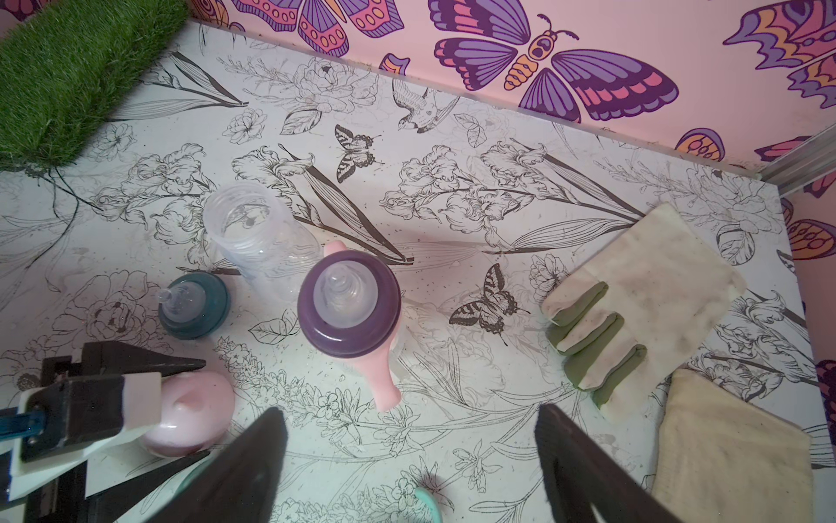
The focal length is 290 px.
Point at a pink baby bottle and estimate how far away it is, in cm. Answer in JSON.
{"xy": [349, 295], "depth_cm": 17.9}
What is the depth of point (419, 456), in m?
0.28
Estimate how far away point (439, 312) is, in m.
0.33
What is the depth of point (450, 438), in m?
0.29
